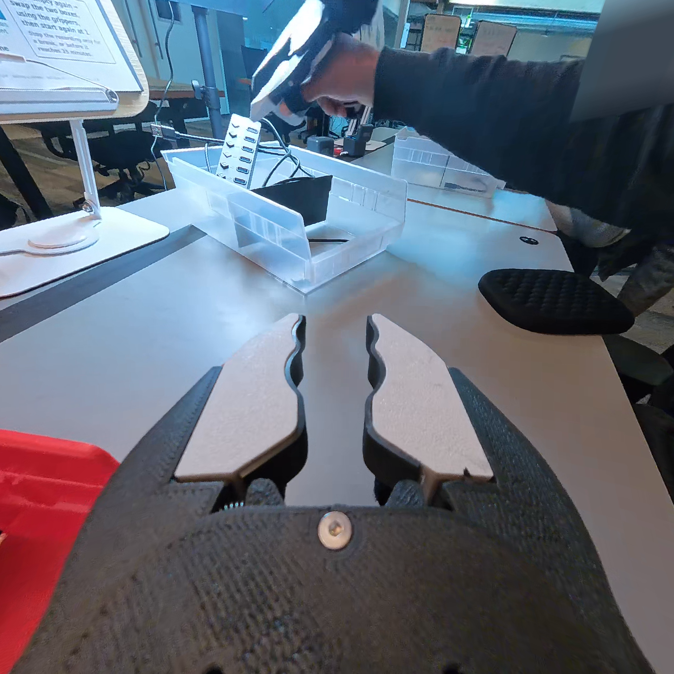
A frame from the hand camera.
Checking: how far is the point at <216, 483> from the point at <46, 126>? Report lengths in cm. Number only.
256.5

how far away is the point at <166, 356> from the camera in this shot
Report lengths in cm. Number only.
26.4

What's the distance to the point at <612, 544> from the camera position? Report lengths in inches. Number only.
7.3

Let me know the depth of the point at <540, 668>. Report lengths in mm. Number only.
37

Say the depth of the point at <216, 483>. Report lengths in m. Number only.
0.061

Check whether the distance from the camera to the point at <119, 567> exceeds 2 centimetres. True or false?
true

